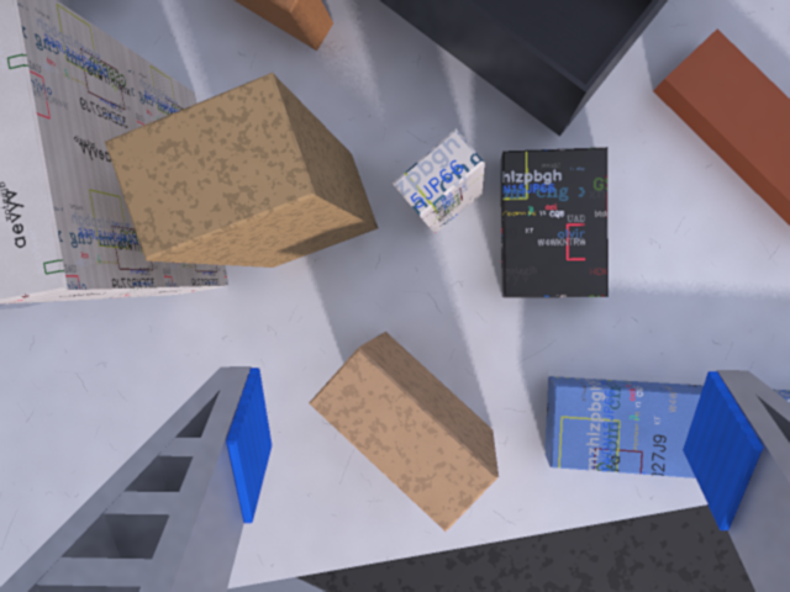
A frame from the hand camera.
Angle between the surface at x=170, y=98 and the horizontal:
90 degrees
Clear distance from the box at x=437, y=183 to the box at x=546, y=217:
8 millimetres
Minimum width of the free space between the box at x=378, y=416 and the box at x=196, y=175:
41 millimetres
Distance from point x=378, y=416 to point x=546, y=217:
98 millimetres
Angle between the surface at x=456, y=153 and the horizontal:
0 degrees
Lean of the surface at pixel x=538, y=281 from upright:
90 degrees
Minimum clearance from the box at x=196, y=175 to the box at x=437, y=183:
17 millimetres
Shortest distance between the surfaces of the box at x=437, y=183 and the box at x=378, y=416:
45 millimetres
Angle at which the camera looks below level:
83 degrees
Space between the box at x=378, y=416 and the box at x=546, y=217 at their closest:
43 millimetres
